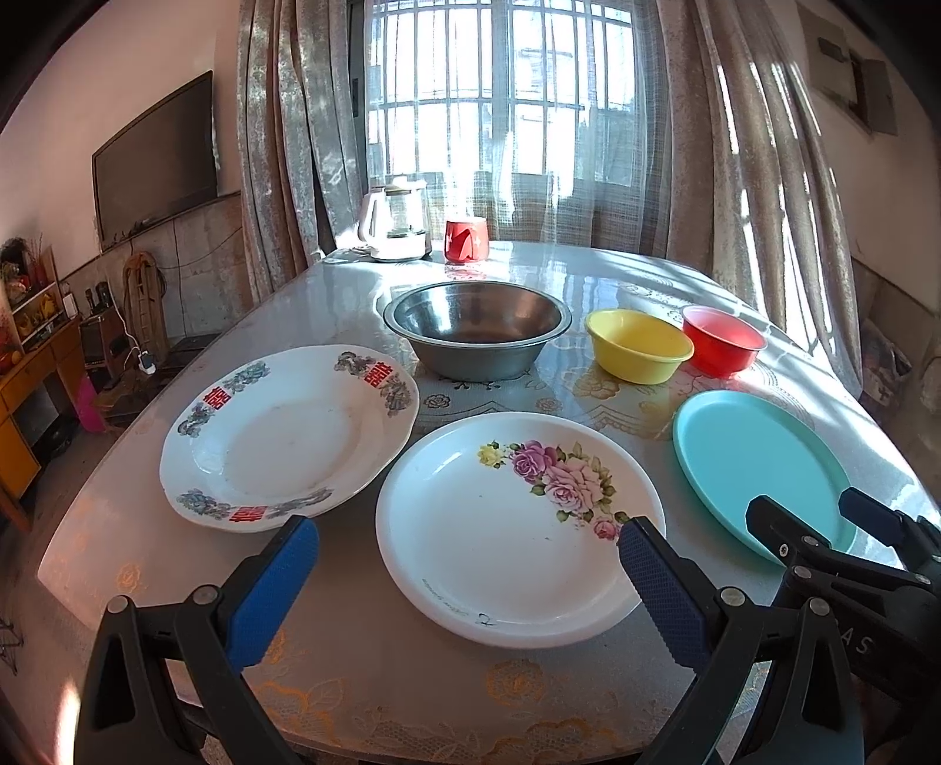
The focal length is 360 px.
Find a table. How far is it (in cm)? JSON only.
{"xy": [353, 646], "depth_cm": 14.2}
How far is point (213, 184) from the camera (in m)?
0.953
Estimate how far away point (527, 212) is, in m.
1.033
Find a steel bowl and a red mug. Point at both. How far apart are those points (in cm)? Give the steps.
Steel bowl: pixel (476, 330), depth ≈ 38.8 cm
Red mug: pixel (466, 240), depth ≈ 62.9 cm
Gap in the image plane ≈ 23.5 cm
Depth gap = 62.9 − 38.8 = 24.1 cm
Straight-line distance = √(gap in the image plane² + depth gap²) = √(23.5² + 24.1²) = 33.7 cm
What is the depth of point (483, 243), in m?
0.644
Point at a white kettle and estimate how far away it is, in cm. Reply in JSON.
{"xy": [397, 227], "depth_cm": 68.8}
